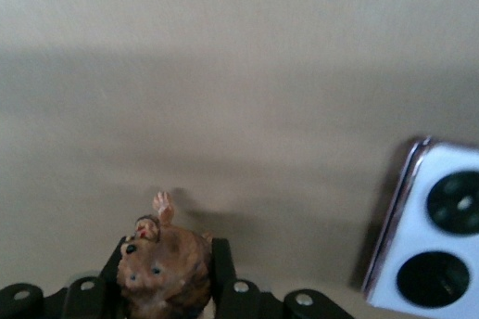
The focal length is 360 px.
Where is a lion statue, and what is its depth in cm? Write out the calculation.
Pixel: (164, 277)
Endpoints: (117, 274), (210, 274)
Size in pixels = 210 - 117 = 93 px
True size: about 3.1 cm
Distance from the camera = focal length * true size / size in pixels = 360 * 3.1 / 93 = 12.0 cm
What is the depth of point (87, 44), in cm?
16.4
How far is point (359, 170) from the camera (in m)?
0.166
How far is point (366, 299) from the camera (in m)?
0.173
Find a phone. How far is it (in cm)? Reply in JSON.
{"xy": [439, 249], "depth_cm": 16.0}
